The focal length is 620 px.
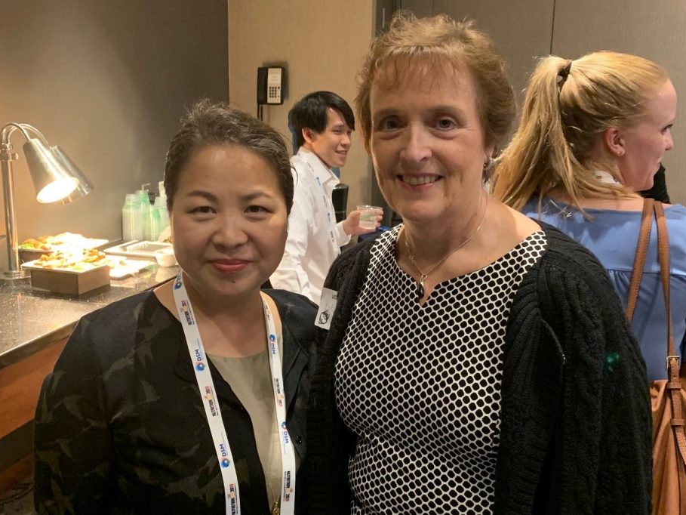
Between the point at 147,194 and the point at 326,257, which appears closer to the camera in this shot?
the point at 326,257

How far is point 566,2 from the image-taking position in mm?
3808

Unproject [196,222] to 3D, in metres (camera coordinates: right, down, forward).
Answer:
(-0.25, -0.06, 1.04)

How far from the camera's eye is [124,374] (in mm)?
1044

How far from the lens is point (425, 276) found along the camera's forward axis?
1155 millimetres

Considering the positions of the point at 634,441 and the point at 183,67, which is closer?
the point at 634,441

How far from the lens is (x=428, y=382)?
1064 millimetres

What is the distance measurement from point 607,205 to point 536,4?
2.91m

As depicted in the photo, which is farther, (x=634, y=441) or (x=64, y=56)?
(x=64, y=56)

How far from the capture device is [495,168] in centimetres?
151

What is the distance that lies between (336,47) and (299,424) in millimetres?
3273

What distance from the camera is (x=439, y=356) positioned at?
107 cm

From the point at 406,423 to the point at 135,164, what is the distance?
2.80 meters

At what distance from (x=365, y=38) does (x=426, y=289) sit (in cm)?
312

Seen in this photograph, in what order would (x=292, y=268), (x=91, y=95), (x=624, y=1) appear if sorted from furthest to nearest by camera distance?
(x=624, y=1) → (x=91, y=95) → (x=292, y=268)

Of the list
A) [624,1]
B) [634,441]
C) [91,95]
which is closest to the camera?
[634,441]

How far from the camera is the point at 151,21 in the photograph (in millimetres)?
3443

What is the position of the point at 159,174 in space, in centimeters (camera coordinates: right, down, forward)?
(-110, -49, 370)

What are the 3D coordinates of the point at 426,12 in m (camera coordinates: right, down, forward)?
(0.55, -1.62, 4.12)

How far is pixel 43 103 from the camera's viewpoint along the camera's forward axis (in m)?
2.72

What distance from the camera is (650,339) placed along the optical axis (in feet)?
4.43

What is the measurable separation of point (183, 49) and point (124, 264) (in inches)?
67.9

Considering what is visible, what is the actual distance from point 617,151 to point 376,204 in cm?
297
